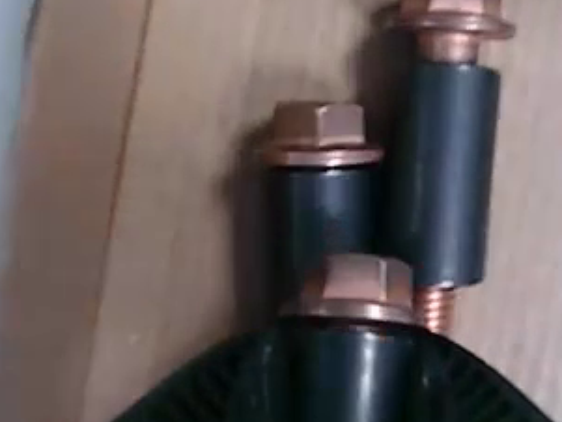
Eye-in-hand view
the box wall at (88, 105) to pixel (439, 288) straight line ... 2.4 in
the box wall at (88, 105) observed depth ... 5.0 in
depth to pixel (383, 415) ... 4.6 in
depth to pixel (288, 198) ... 5.4 in
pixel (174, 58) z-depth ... 5.8 in
